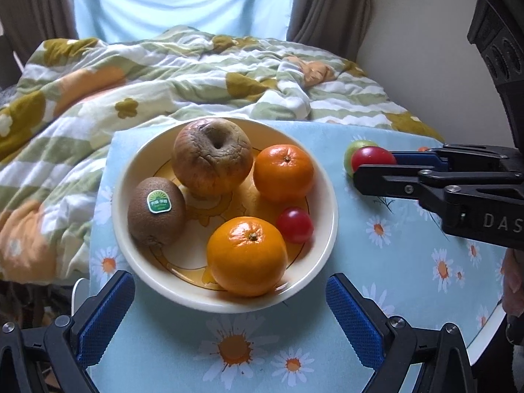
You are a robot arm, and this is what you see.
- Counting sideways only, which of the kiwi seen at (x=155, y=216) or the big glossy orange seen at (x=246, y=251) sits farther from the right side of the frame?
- The kiwi
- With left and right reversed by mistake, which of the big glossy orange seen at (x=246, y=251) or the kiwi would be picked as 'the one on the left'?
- The big glossy orange
